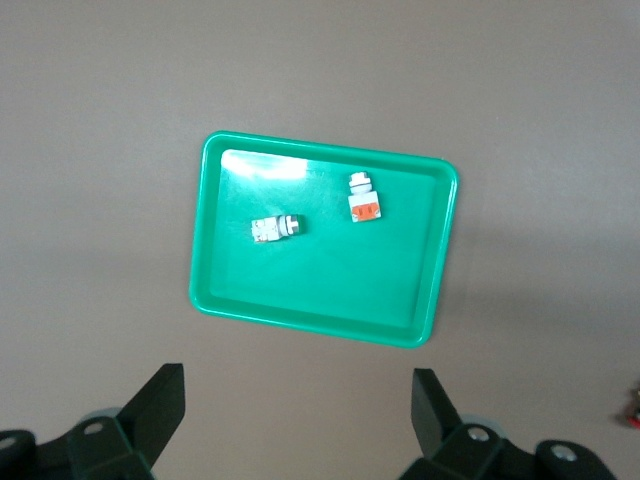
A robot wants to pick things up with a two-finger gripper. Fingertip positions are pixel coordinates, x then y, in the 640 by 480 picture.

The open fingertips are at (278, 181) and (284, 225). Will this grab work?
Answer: No

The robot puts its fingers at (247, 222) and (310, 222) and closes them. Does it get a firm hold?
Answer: Yes

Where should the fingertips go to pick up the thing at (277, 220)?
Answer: [[276, 208], [282, 244]]

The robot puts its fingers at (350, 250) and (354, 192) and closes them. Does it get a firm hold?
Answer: No

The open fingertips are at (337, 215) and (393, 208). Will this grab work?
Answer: Yes

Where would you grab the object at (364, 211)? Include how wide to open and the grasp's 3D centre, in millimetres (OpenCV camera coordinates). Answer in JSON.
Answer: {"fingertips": [[341, 200], [383, 192]], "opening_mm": 57, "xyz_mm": [52, -64, 519]}

